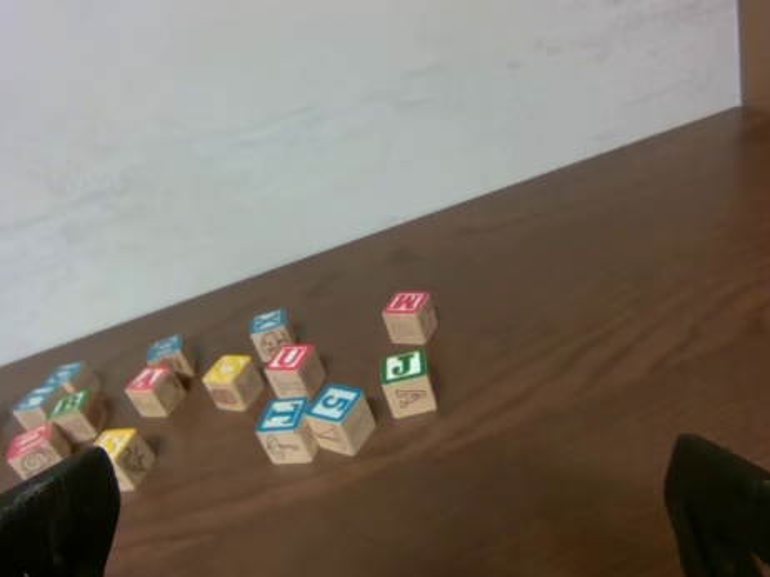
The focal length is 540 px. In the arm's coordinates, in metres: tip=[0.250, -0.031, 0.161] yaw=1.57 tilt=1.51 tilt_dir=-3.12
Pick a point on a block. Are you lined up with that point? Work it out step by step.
Block: at (340, 417)
Where the gripper would land if lowered straight down: below the image
Offset right in the image ≈ -0.066 m
Offset up in the image ≈ 0.186 m
Image right, in the arm's axes = (cos(yaw), sin(yaw)) = (cos(1.57), sin(1.57)) = (0.001, 1.000)
Image up, in the arm's axes = (-sin(yaw), cos(yaw)) = (-1.000, 0.001)
Move = offset right * image right + offset up * image up = -0.066 * (0.001, 1.000) + 0.186 * (-1.000, 0.001) = (-0.186, -0.066) m
Goal = tip + move = (0.250, -0.031) + (-0.186, -0.066) = (0.064, -0.097) m
Length of the move = sqrt((-0.186)^2 + (-0.066)^2) = 0.197 m
Lined up (within 0.02 m)? 0.197 >= 0.02, so no
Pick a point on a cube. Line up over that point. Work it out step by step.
Cube: at (284, 432)
Where the gripper would land if lowered straight down: below the image
Offset right in the image ≈ -0.104 m
Offset up in the image ≈ 0.187 m
Image right, in the arm's axes = (cos(yaw), sin(yaw)) = (cos(1.57), sin(1.57)) = (0.001, 1.000)
Image up, in the arm's axes = (-sin(yaw), cos(yaw)) = (-1.000, 0.001)
Move = offset right * image right + offset up * image up = -0.104 * (0.001, 1.000) + 0.187 * (-1.000, 0.001) = (-0.187, -0.104) m
Goal = tip + move = (0.250, -0.031) + (-0.187, -0.104) = (0.063, -0.135) m
Length of the move = sqrt((-0.187)^2 + (-0.104)^2) = 0.214 m
Already lined up (within 0.02 m)? 0.214 >= 0.02, so no
